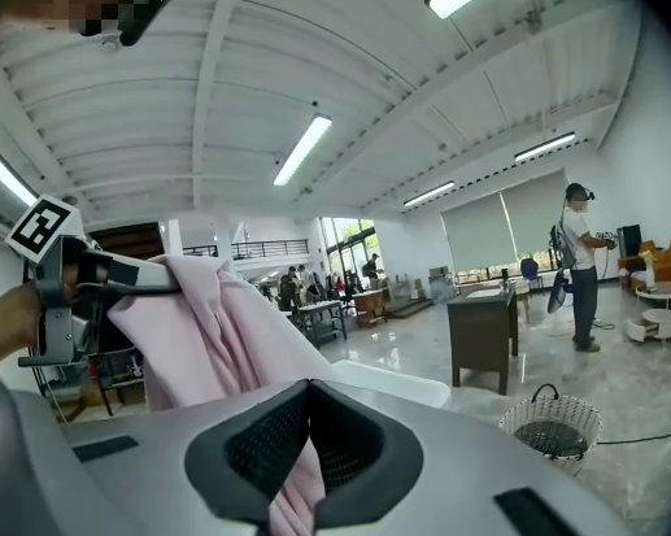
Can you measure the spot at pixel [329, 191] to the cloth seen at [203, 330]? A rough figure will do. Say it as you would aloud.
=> three hundred ninety-three centimetres
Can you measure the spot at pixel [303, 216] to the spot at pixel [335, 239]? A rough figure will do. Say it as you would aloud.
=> one hundred fifty-seven centimetres
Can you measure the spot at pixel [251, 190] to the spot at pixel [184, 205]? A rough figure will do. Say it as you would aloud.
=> one hundred ten centimetres
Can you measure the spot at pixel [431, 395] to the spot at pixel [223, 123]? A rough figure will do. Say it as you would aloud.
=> two hundred seventy-one centimetres
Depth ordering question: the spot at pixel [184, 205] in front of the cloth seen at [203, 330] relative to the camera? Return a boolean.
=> false
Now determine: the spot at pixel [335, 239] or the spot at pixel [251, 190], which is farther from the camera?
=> the spot at pixel [335, 239]
